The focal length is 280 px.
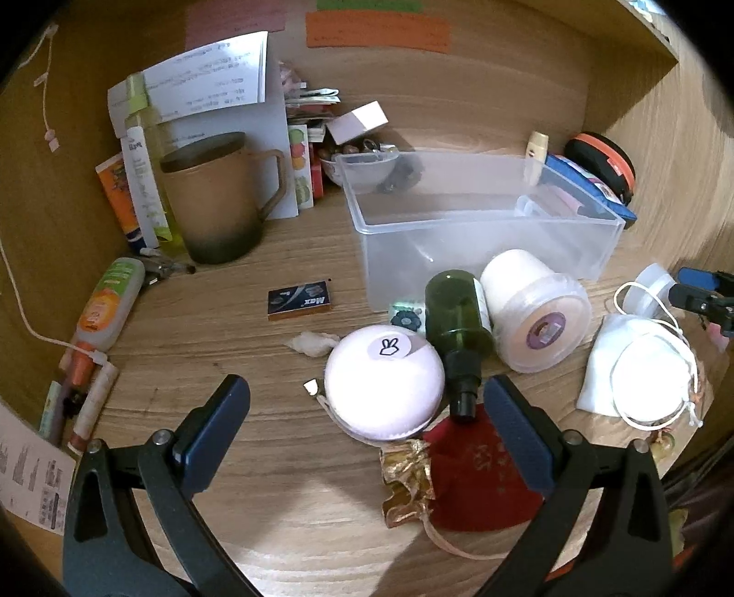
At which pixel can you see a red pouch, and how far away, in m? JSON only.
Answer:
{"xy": [477, 478], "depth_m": 0.103}

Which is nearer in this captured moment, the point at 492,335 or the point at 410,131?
the point at 492,335

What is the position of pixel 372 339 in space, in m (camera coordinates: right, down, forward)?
(0.003, 0.021, 0.137)

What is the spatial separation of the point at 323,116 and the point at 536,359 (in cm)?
30.9

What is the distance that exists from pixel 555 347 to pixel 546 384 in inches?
1.11

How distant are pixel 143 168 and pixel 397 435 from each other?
31.7 cm

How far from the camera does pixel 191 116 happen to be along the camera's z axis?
209 mm

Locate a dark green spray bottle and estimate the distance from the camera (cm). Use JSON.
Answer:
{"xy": [459, 331], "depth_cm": 14.7}

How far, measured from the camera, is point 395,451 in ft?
0.380

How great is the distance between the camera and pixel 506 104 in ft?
1.151

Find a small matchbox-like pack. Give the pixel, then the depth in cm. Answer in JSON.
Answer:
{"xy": [301, 299], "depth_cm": 20.8}

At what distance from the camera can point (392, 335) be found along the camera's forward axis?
0.454ft

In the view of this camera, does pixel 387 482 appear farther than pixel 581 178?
No

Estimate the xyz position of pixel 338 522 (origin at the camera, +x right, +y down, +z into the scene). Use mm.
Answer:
(-14, 110, 104)

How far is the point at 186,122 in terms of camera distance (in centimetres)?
21.3

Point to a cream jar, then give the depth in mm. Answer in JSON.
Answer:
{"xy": [535, 310], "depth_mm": 133}

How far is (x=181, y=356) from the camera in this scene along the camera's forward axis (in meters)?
0.175

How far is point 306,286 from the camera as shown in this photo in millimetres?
217

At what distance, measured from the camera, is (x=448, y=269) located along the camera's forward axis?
0.191m

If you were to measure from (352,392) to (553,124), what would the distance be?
573mm

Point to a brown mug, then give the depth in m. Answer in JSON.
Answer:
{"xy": [216, 198], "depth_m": 0.209}

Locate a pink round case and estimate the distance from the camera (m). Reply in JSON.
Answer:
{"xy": [384, 384], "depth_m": 0.121}

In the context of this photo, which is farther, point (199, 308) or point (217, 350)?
point (199, 308)
